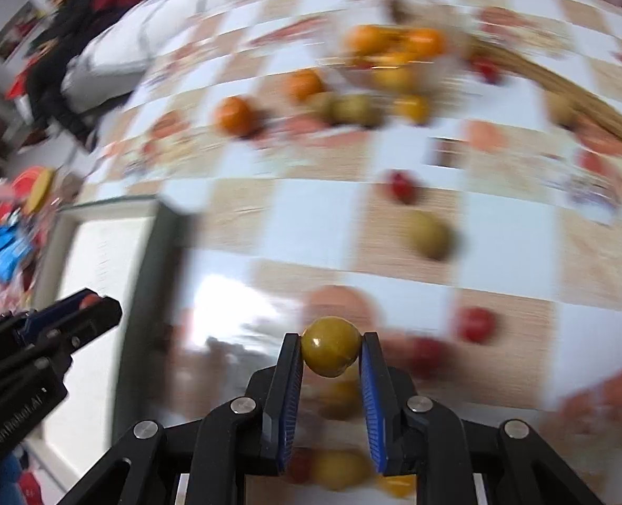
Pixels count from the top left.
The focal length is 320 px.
* **yellow cherry tomato (x, y):** (331, 346)
* **point (530, 265) camera distance:** 15.9 centimetres
* **depth reading for the tray:** 29.0 centimetres
* **which nearer point (404, 422) or point (273, 53):** point (404, 422)
